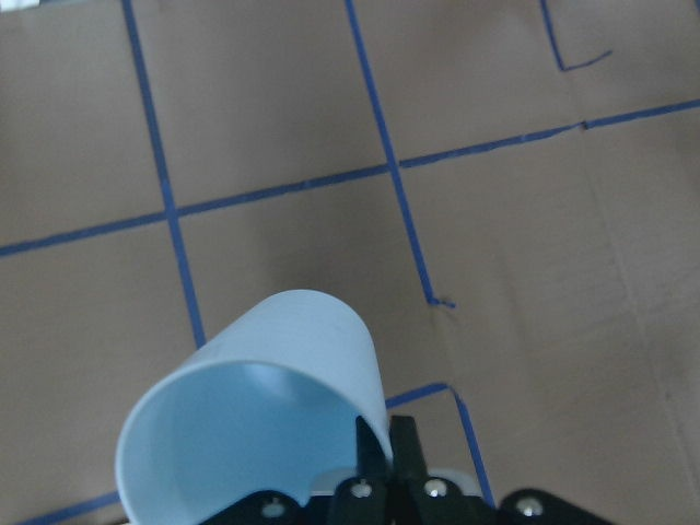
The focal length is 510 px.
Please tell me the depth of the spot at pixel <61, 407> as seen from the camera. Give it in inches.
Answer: 17.2 inches
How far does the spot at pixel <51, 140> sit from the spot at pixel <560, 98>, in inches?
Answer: 21.0 inches
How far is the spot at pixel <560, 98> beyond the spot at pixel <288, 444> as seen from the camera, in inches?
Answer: 15.6 inches
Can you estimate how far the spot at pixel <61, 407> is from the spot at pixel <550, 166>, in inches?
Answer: 21.3 inches
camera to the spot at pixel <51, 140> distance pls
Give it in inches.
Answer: 18.5 inches
